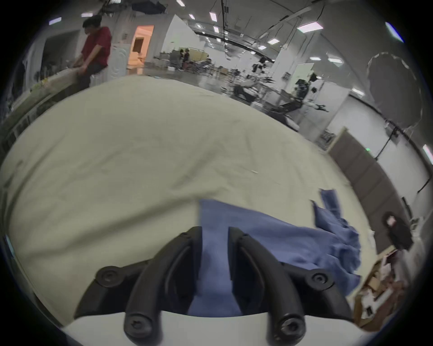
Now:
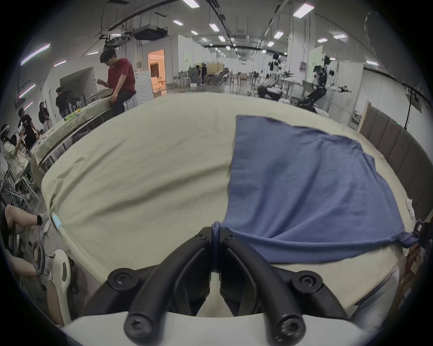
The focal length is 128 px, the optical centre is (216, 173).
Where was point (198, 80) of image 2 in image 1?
[177, 65]
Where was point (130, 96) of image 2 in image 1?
[99, 70]
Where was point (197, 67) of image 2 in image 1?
[180, 51]
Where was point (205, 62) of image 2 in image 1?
[190, 48]
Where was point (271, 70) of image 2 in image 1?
[253, 72]
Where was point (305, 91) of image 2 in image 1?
[281, 100]
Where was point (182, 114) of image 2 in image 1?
[133, 106]
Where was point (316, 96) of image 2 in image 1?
[291, 107]
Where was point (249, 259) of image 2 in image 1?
on the gripper
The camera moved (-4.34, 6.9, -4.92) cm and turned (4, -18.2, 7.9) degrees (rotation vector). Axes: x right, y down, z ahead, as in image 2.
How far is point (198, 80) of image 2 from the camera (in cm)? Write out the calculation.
In image 1: (177, 65)
Lens distortion: too large to triangulate
Depth ≈ 528.5 cm
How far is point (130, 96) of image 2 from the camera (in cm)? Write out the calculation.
In image 1: (99, 70)
Lens distortion: too large to triangulate
Depth ≈ 128.0 cm
